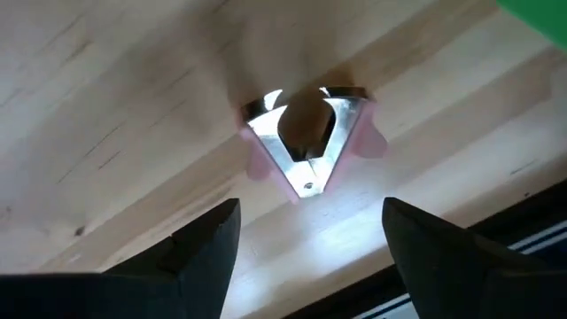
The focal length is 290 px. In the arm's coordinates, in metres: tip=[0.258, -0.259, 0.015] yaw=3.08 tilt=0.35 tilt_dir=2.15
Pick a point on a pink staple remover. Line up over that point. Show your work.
Pink staple remover: at (305, 141)
Going straight down, the gripper lands at: (308, 190)
Error right in the image ≈ 0.001 m
Error up in the image ≈ 0.016 m
Image right, in the arm's axes = (cos(yaw), sin(yaw)) = (cos(3.08), sin(3.08)) = (-0.998, 0.062)
Image up, in the arm's axes = (-sin(yaw), cos(yaw)) = (-0.062, -0.998)
Move = error right × image right + error up × image up = 0.001 × (-0.998, 0.062) + 0.016 × (-0.062, -0.998) = (-0.002, -0.016) m
Target = tip + move = (0.258, -0.259) + (-0.002, -0.016) = (0.256, -0.275) m
Length of the move = √((-0.002)² + (-0.016)²) = 0.016 m
Lined up before moving (within 0.02 m)? 0.016 < 0.02, so yes
